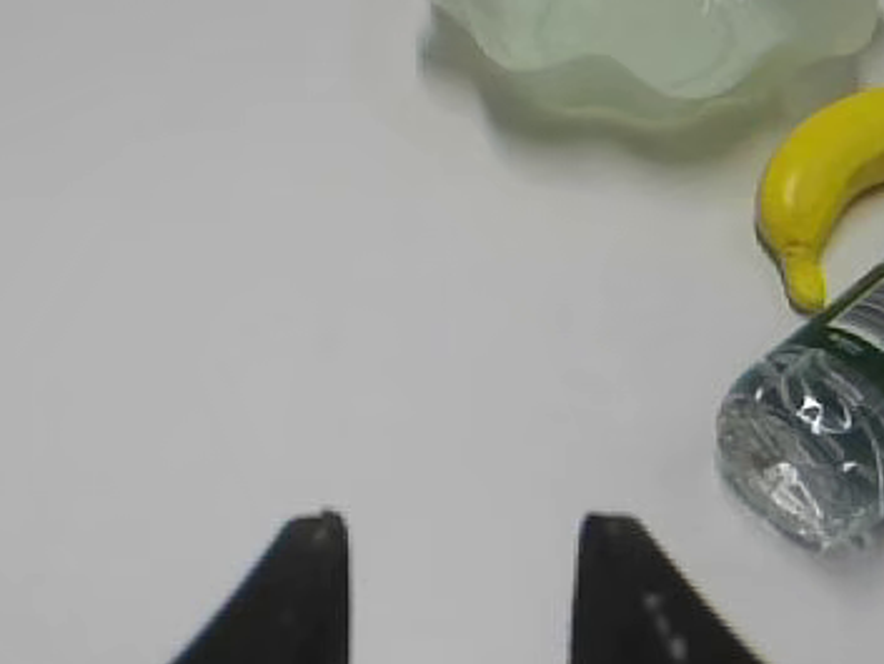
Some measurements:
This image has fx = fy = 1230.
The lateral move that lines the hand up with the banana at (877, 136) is 6.7 inches to the right.
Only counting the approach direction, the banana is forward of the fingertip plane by 14.7 inches.
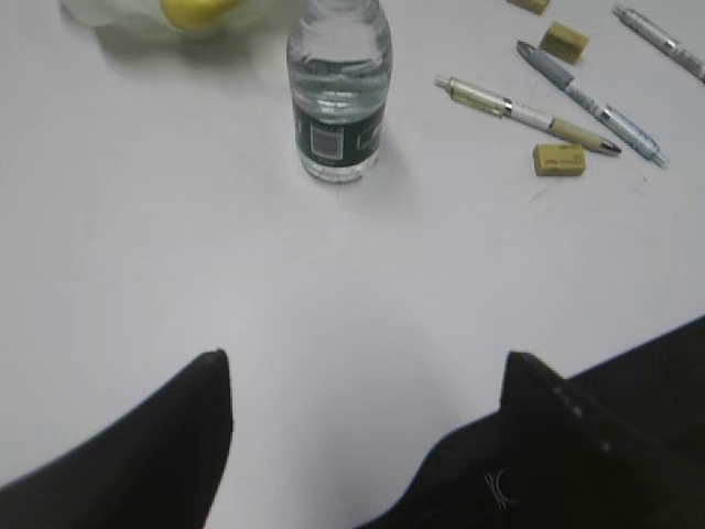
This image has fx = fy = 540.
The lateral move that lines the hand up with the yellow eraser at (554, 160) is 5.5 inches to the right.
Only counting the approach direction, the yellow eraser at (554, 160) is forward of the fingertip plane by 11.3 inches.
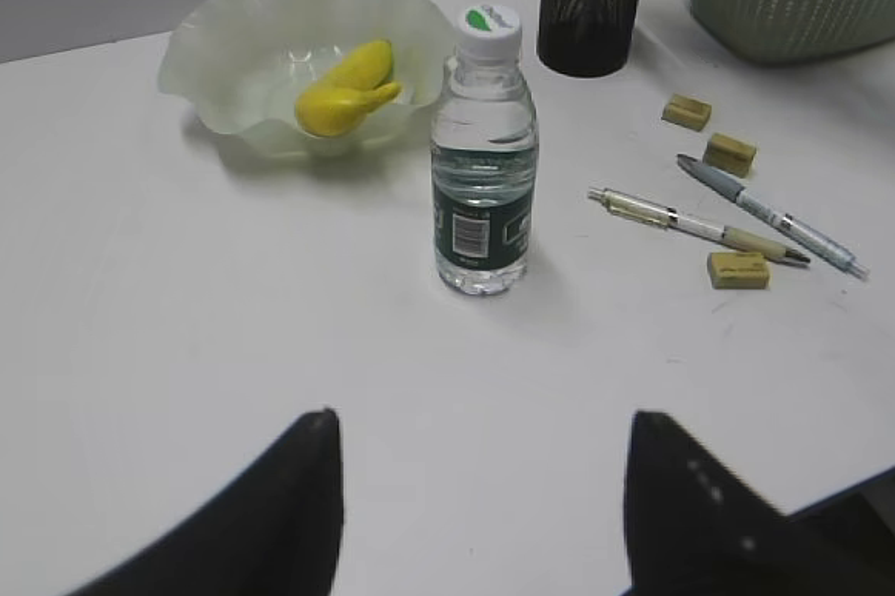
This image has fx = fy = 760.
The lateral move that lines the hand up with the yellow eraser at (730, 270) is 6.2 inches to the right.
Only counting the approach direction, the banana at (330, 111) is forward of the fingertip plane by 14.8 inches.
